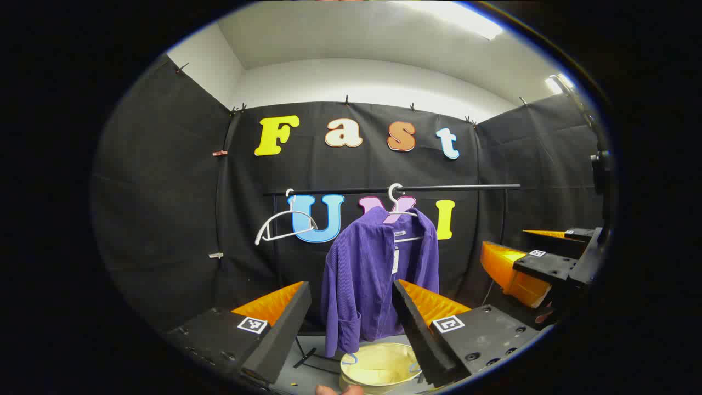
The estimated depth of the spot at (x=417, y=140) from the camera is 1.03 m.
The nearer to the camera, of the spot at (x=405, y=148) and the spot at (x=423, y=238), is the spot at (x=423, y=238).
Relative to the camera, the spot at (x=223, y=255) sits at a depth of 0.87 m.
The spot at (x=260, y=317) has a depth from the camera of 0.08 m.
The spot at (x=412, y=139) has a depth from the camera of 1.03 m.
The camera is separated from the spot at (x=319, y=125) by 1.00 m.
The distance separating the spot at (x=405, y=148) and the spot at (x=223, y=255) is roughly 1.42 m.
